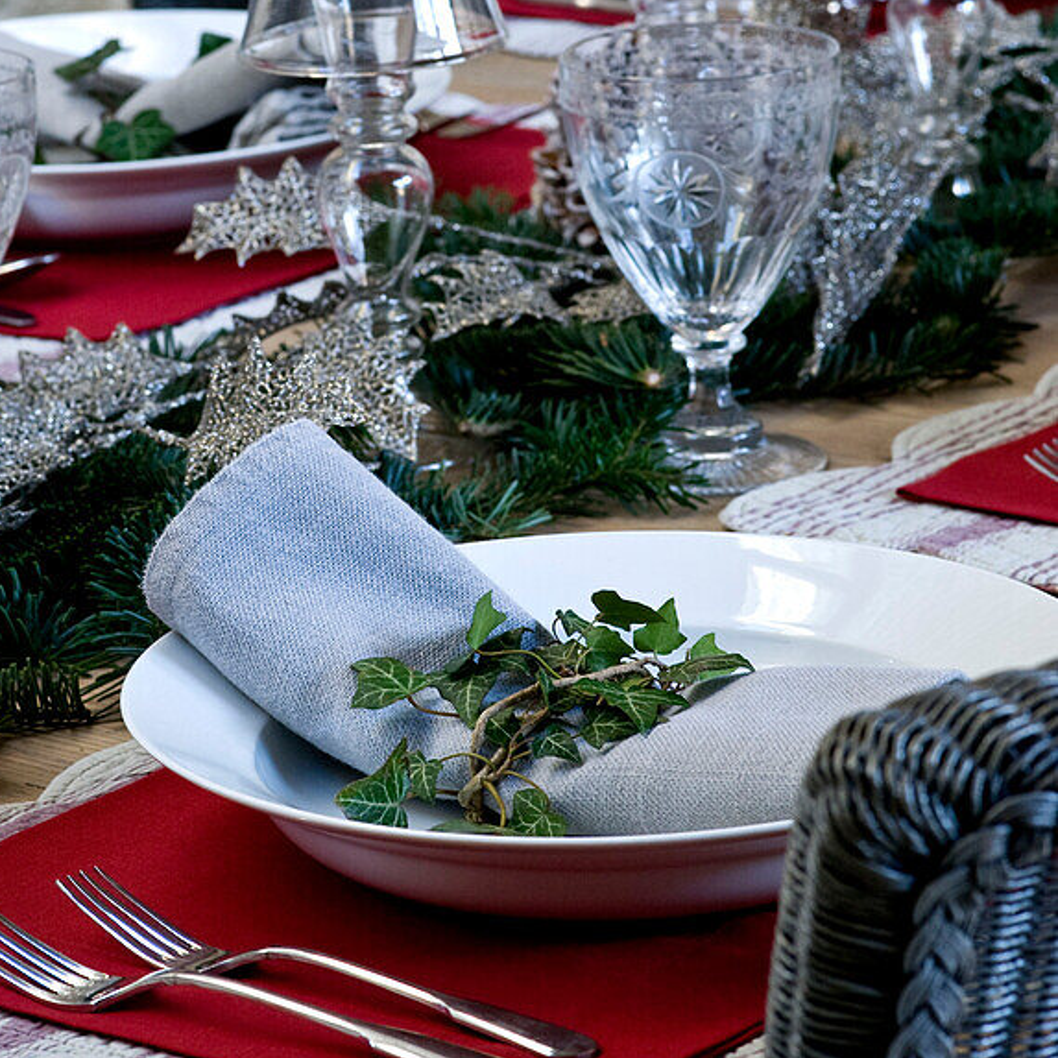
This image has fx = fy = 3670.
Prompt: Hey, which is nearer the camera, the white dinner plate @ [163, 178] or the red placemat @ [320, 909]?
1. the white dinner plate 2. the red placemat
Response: 2.

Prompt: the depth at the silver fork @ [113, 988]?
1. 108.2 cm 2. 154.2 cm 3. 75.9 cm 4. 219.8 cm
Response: 1.

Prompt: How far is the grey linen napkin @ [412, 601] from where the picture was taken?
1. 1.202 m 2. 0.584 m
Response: 1.

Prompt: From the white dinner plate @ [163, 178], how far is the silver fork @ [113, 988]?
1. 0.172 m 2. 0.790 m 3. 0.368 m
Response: 2.

